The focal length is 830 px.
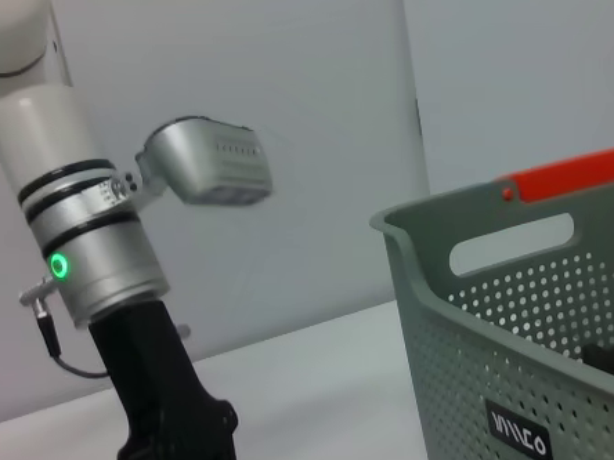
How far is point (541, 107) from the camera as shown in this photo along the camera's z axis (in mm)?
768

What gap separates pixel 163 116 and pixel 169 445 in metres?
0.48

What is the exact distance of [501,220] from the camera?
61.0 cm

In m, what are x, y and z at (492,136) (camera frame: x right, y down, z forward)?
(0.191, -0.097, 0.850)

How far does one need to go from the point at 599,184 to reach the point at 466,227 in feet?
0.38

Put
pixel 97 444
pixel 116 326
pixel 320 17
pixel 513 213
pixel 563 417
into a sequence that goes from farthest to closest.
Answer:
1. pixel 320 17
2. pixel 97 444
3. pixel 513 213
4. pixel 116 326
5. pixel 563 417

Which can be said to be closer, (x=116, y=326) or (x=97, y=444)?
(x=116, y=326)

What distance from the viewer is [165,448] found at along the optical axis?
1.577ft

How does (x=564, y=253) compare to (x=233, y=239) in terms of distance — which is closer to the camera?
(x=564, y=253)

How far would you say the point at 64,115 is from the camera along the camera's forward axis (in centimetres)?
52.6

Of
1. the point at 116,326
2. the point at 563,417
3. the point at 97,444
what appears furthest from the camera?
the point at 97,444

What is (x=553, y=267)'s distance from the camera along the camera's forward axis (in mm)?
632

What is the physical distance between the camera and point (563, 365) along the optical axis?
368mm

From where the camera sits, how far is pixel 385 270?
1005 mm

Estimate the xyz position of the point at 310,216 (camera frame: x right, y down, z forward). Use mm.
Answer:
(4, -16, 965)

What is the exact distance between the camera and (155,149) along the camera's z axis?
50.1cm

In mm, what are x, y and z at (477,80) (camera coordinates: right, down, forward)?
(175, -154, 850)

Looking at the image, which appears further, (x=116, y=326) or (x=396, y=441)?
(x=396, y=441)

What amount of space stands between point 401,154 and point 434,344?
507mm

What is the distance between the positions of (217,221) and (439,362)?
1.546 feet

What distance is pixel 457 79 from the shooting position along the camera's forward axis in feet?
2.90

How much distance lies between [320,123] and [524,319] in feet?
1.31

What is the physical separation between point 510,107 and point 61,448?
20.86 inches
